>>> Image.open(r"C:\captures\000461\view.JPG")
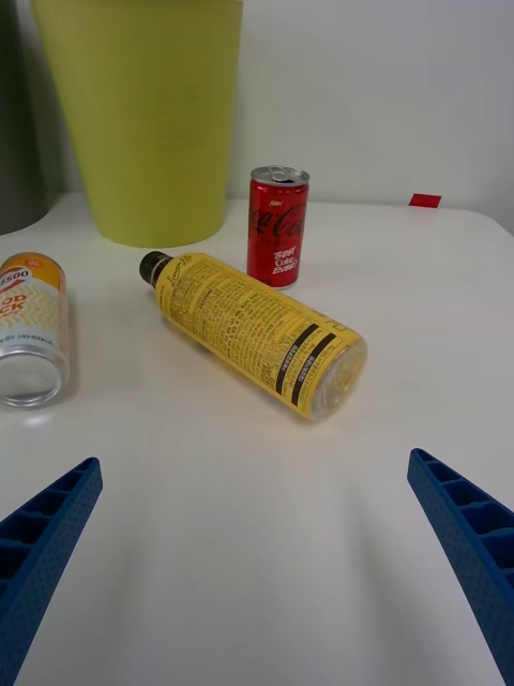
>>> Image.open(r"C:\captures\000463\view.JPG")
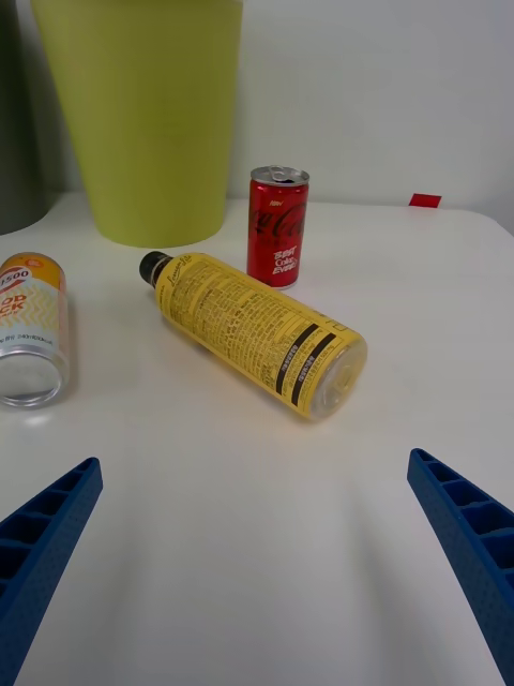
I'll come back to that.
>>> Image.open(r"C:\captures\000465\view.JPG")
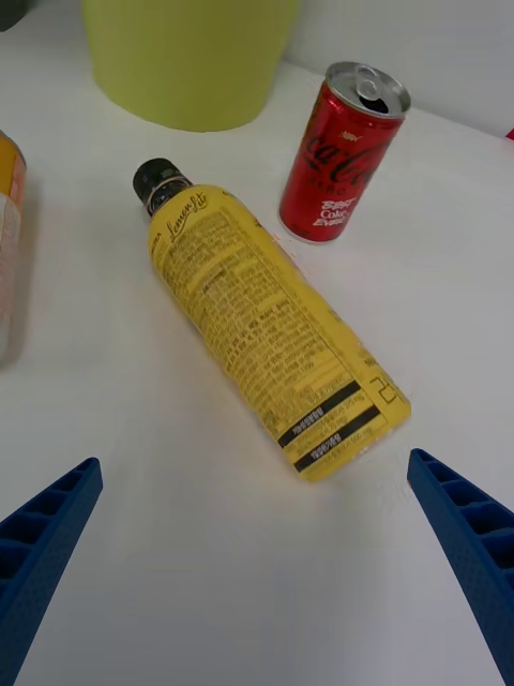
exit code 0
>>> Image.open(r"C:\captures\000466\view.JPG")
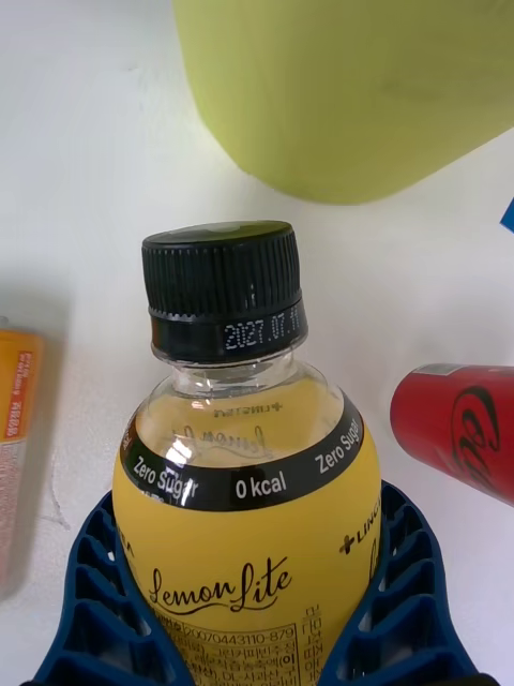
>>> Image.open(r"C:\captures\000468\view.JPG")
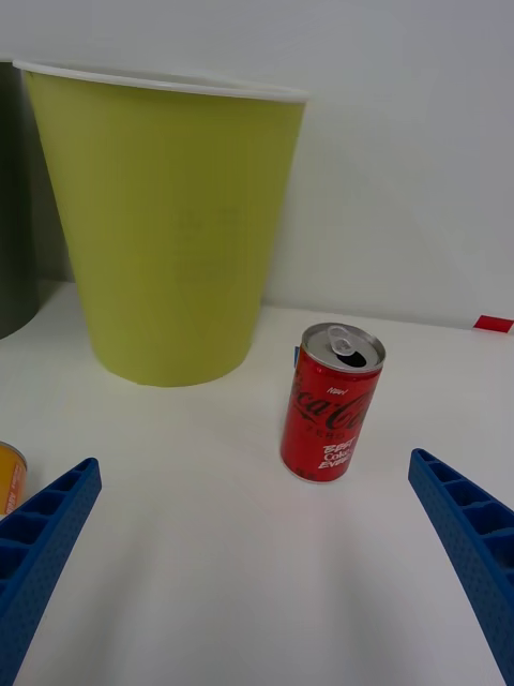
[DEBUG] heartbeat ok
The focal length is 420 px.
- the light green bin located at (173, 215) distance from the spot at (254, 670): 259mm
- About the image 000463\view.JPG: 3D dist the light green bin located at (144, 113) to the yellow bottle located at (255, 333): 254mm
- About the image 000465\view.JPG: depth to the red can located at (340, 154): 247mm
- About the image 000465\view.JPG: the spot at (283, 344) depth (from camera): 191mm
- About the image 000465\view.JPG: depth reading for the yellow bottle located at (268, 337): 193mm
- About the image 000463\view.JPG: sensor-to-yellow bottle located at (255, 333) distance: 270mm
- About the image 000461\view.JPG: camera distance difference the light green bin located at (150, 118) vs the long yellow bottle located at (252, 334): 115mm
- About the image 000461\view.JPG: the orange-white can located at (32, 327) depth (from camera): 267mm
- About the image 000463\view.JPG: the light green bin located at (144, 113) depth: 383mm
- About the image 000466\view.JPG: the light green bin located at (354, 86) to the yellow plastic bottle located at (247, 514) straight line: 117mm
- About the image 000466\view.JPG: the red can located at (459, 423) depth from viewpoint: 158mm
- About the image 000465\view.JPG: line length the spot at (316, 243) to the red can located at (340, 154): 77mm
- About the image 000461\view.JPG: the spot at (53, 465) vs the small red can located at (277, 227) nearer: the spot at (53, 465)
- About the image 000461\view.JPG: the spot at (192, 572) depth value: 204mm
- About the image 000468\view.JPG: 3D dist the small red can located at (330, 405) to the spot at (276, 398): 121mm
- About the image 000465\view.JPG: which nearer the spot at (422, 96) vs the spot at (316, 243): the spot at (316, 243)
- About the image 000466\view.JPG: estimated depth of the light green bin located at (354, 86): 119mm
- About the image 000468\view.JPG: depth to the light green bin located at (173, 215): 273mm
